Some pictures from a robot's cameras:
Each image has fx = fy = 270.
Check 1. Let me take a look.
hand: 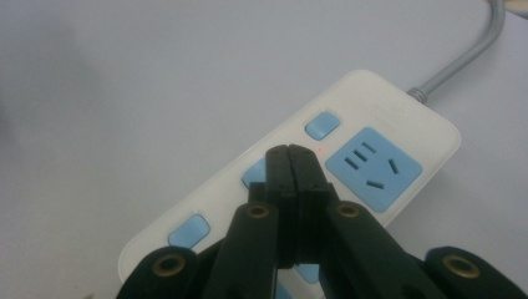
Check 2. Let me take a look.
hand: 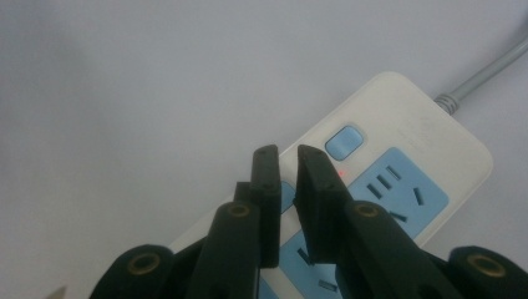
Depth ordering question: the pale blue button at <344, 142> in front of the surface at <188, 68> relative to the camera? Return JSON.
{"estimate": true}
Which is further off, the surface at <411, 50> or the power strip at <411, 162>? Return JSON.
{"estimate": "surface at <411, 50>"}
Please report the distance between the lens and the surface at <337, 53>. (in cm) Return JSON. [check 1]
{"estimate_cm": 20.4}
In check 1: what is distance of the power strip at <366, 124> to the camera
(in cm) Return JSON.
{"estimate_cm": 14.1}
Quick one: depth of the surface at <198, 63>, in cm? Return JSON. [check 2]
{"estimate_cm": 17.3}
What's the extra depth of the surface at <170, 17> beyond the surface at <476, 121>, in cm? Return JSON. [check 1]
{"estimate_cm": 6.2}
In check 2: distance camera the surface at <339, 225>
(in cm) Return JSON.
{"estimate_cm": 7.6}
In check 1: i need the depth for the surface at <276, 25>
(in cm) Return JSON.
{"estimate_cm": 22.2}
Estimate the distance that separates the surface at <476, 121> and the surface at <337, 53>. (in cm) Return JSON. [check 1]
{"estimate_cm": 10.2}
